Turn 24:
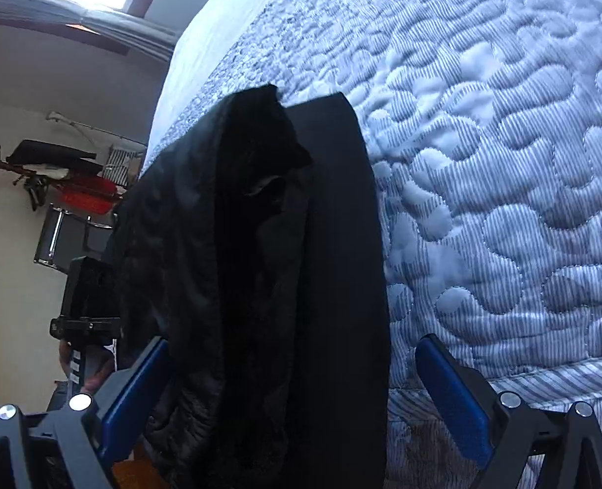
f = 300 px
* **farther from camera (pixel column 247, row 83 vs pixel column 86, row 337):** pixel column 247, row 83
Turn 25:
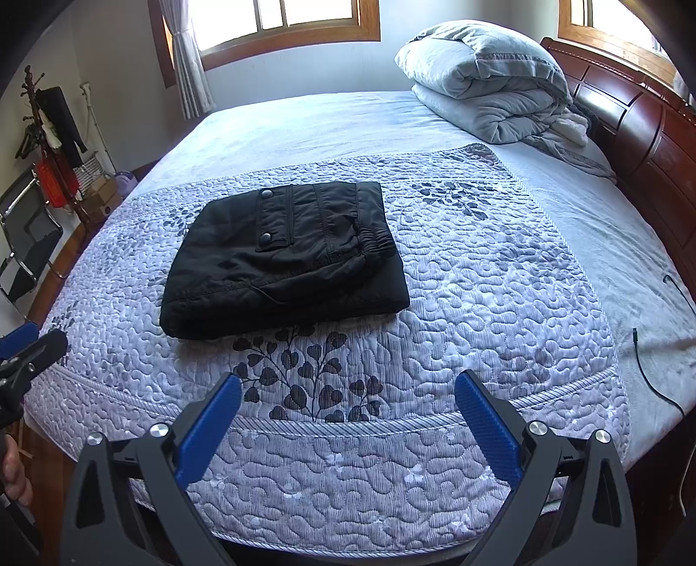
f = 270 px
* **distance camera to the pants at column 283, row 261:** 296 mm
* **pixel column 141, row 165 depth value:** 1682 mm
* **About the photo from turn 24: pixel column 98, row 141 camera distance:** 2076 mm
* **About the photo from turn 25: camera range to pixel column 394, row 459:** 229 mm
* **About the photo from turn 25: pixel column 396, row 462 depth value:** 227 mm
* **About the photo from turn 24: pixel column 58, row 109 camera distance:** 1734 mm
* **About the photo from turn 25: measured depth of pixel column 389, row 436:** 243 mm
